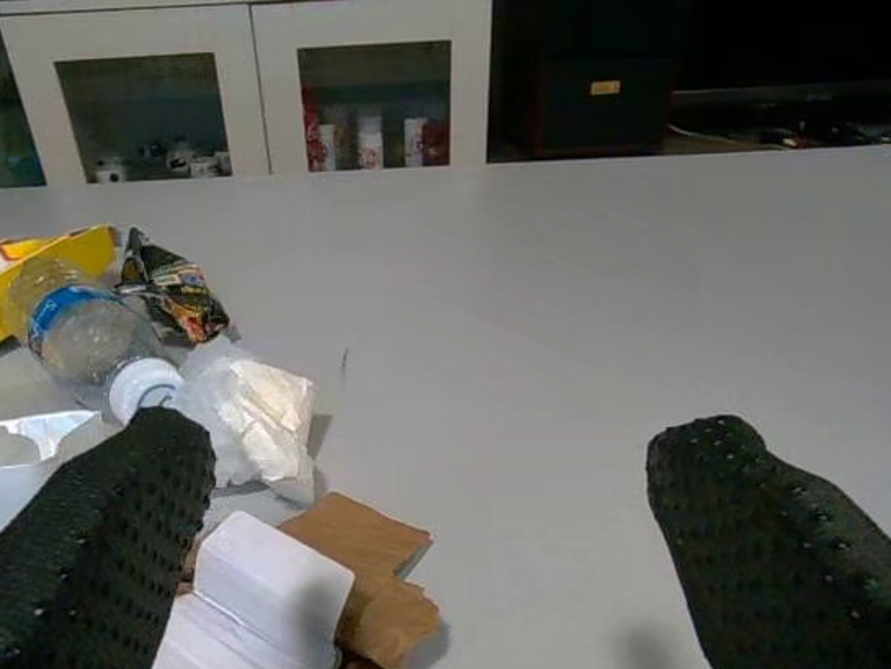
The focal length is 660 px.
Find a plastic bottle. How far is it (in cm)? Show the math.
Pixel: (100, 347)
Endpoints: (54, 377), (123, 302)
Size in the image = sqrt((123 - 54)^2 + (377 - 302)^2) = 102 px
Actual size ≈ 4.5 cm
Depth = focal length * actual size / size in the image = 660 * 4.5 / 102 = 29.1 cm
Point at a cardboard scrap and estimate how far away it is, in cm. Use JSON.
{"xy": [388, 614], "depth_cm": 17.4}
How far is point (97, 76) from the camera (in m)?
1.014
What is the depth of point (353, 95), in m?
1.084
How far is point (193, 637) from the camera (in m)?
0.163
